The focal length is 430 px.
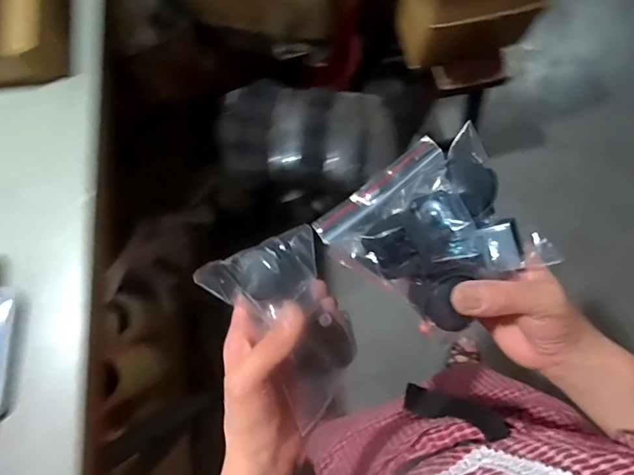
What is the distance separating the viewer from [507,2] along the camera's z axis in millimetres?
730

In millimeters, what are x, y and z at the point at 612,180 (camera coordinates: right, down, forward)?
(997, -193, 1462)

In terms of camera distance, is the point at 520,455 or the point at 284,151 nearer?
the point at 520,455

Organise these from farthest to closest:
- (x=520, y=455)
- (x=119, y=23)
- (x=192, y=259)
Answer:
(x=192, y=259) > (x=119, y=23) > (x=520, y=455)

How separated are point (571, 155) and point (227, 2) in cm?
122.1

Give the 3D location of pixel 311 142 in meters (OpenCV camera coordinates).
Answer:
(-0.010, -0.184, 0.837)

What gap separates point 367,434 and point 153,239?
0.73 metres

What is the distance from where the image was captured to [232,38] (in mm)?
906

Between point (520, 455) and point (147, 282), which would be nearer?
point (520, 455)

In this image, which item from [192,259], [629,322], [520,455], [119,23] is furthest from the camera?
[629,322]

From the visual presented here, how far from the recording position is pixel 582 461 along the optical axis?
0.786 feet

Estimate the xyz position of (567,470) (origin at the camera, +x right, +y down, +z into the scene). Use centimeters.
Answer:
(13.7, 12.7, 23.6)

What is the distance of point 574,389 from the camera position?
1.066 feet

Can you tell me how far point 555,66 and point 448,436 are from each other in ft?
4.81

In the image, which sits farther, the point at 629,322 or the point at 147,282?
the point at 629,322

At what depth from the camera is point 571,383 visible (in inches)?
12.67

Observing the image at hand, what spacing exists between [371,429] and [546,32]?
1.44 m

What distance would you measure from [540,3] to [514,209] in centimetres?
98.0

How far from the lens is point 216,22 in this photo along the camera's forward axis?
0.85 metres

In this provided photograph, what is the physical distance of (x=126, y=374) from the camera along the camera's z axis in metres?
0.82

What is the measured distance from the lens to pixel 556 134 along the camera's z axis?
56.64 inches

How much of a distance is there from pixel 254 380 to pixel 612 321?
1.71 m

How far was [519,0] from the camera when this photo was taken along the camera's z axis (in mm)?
728
